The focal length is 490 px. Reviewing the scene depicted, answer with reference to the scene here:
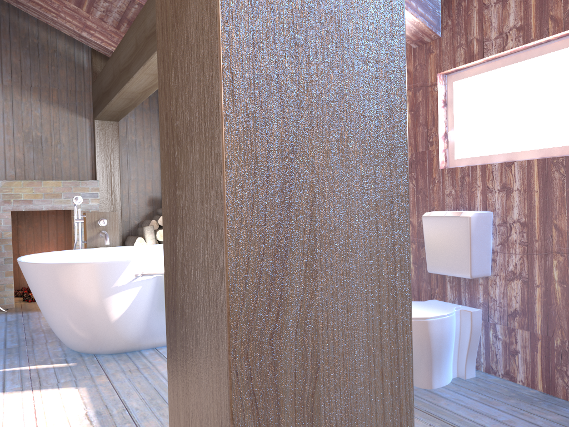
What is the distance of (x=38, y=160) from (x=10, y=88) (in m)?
0.79

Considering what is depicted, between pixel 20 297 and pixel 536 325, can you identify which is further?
pixel 20 297

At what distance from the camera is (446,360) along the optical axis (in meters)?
2.57

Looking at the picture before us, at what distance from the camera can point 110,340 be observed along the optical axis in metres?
3.22

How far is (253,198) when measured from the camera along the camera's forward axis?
53 cm

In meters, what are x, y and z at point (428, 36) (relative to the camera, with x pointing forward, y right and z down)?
(3.01, 0.88, -1.08)

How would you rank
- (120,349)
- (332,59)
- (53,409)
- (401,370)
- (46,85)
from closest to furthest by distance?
(332,59) < (401,370) < (53,409) < (120,349) < (46,85)

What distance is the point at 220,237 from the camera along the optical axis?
1.73 feet

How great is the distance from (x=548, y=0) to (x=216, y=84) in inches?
96.5

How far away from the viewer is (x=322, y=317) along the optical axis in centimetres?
57

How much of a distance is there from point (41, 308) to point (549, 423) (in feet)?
9.83

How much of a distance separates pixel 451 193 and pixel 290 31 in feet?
8.49

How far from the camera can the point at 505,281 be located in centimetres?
263

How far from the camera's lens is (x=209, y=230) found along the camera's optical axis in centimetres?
56

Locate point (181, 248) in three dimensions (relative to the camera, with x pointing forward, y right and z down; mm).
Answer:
(655, -137, 47)

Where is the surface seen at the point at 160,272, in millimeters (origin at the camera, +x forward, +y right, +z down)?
(3200, -806, 381)

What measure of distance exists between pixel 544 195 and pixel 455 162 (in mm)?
657

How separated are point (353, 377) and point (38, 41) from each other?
19.1 ft

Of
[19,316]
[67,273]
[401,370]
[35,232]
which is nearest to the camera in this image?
[401,370]

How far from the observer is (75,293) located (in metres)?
3.07

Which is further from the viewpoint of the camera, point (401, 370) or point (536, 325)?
point (536, 325)

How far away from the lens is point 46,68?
5359 mm

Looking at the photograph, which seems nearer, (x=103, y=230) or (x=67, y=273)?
(x=67, y=273)
